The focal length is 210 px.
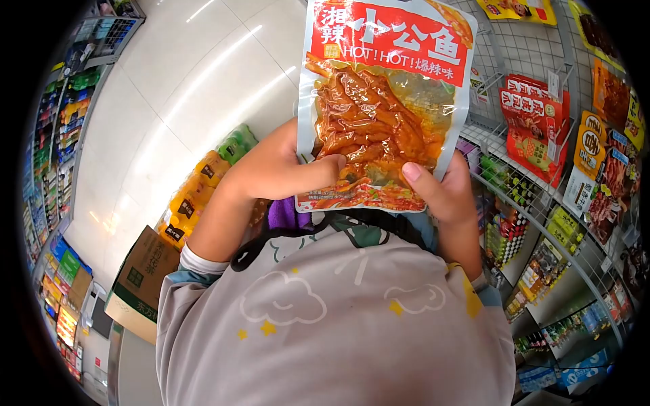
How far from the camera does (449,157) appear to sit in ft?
0.589

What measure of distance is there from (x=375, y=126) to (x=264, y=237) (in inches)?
5.41

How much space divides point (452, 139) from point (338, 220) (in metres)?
0.170

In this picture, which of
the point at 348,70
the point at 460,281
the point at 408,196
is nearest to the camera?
the point at 348,70

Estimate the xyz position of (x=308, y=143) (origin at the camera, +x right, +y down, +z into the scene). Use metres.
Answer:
(-0.028, -0.052, 0.176)

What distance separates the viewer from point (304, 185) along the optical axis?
162 mm

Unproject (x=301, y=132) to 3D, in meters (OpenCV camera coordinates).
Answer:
(-0.034, -0.062, 0.170)

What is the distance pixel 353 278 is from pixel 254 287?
108mm

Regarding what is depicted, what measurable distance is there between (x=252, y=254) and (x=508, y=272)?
1.969 m

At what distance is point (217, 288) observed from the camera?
0.212 metres

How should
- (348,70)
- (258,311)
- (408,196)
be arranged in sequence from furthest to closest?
(408,196), (258,311), (348,70)

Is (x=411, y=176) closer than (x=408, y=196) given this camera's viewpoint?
Yes

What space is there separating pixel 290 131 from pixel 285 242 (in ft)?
0.491

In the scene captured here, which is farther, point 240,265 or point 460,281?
point 460,281

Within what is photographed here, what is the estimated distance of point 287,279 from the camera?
0.195 metres

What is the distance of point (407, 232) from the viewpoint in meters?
0.286

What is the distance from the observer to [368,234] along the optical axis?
255 mm

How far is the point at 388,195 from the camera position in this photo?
208 mm

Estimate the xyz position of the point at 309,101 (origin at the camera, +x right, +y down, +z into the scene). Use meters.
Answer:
(-0.026, -0.086, 0.159)

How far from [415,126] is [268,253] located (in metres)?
0.225

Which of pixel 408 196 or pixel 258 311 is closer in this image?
pixel 258 311

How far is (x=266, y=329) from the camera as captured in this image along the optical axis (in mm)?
158

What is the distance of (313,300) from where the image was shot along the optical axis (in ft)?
0.640
